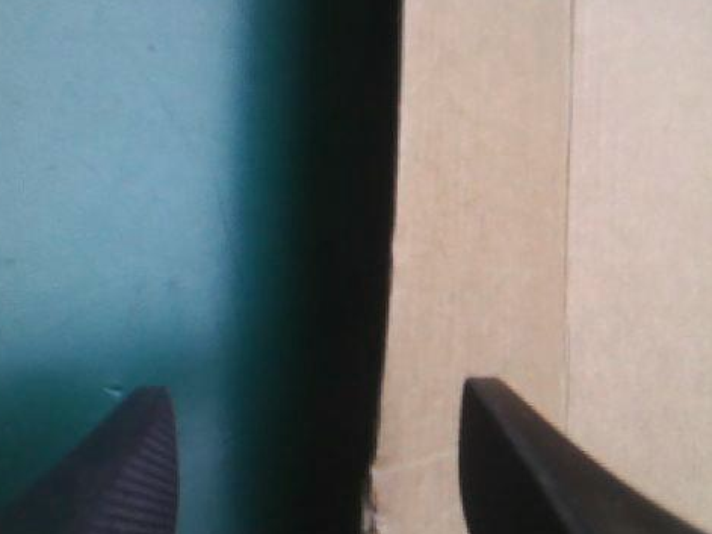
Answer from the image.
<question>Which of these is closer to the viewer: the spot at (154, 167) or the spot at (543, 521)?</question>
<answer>spot at (543, 521)</answer>
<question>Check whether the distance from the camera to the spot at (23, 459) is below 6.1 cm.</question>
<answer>Nope.</answer>
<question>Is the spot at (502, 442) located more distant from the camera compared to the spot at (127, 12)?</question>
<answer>Nope.</answer>
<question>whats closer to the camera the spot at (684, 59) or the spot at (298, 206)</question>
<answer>spot at (298, 206)</answer>
